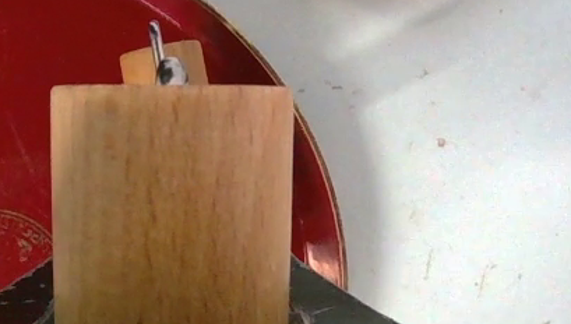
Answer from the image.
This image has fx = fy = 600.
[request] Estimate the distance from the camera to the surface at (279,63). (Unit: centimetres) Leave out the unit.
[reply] 27.3
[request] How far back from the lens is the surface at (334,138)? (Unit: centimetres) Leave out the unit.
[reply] 28.3
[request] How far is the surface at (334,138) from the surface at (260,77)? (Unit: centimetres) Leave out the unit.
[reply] 5.1
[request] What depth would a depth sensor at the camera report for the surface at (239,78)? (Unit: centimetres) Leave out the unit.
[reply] 25.7
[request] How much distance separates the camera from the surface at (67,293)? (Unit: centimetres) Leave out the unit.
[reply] 8.0
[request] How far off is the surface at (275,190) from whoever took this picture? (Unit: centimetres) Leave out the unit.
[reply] 8.7
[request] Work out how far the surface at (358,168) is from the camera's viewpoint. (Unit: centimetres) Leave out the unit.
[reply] 28.7
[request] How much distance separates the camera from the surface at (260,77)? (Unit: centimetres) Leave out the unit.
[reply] 25.1
